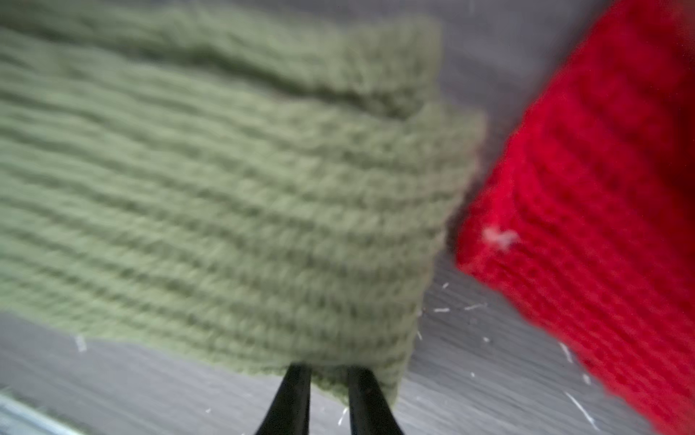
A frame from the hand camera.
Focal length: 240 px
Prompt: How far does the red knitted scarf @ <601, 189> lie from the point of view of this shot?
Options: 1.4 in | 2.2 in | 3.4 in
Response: 2.2 in

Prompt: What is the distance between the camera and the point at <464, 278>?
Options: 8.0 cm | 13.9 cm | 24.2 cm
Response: 8.0 cm

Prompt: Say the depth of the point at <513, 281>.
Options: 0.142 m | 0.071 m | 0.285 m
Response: 0.071 m

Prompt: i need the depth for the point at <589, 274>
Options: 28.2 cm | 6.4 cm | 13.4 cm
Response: 6.4 cm

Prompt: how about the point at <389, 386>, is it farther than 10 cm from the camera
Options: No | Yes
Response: No

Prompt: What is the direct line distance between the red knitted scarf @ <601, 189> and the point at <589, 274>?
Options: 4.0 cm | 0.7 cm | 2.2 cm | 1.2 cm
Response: 2.2 cm

